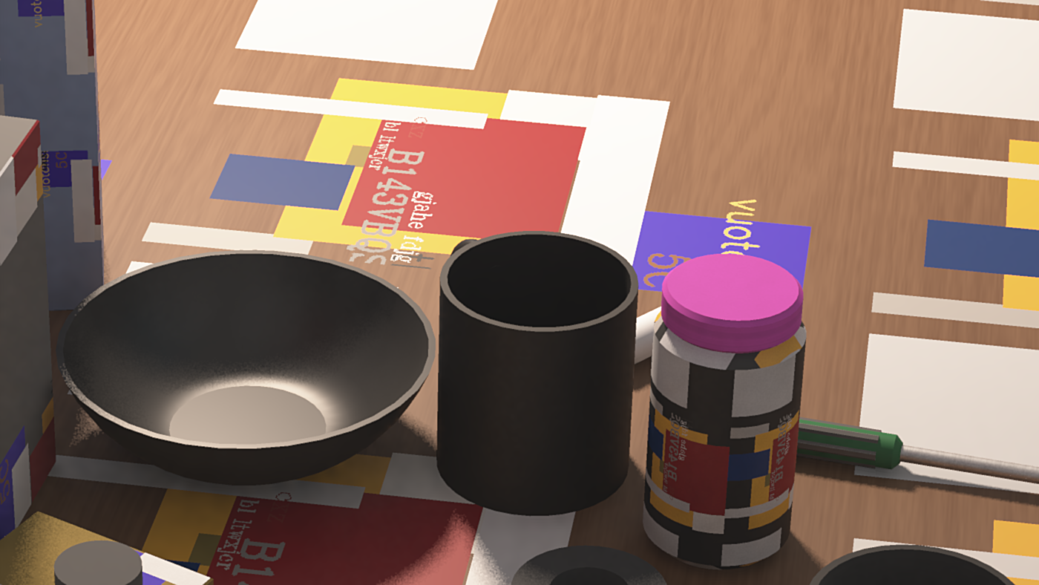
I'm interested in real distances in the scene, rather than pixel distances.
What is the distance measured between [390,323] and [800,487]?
192mm

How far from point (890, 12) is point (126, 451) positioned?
0.58 metres

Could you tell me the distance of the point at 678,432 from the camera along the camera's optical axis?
53.37 inches

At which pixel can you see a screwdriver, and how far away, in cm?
(893,451), 144.5 cm

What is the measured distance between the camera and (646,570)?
4.440 ft

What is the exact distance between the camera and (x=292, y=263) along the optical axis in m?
1.51

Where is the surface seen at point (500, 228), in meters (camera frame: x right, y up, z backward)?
(-0.009, 0.031, -1.625)

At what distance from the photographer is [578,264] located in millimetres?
1442

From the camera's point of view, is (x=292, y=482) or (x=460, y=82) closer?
(x=292, y=482)

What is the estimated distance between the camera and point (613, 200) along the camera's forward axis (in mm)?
1652

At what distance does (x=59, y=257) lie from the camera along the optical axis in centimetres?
153.3

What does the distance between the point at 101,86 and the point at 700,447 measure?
0.51 meters

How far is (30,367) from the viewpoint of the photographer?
138.8 centimetres

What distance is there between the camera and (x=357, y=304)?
1495mm

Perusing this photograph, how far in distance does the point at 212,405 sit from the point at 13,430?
0.12 metres

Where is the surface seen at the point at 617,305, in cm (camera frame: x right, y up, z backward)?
(4.1, -0.5, -143.4)

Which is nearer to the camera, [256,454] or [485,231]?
[256,454]

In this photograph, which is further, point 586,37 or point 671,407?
point 586,37

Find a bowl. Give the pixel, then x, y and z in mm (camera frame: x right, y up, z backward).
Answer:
[246, 363], at (-120, -31, -1500)
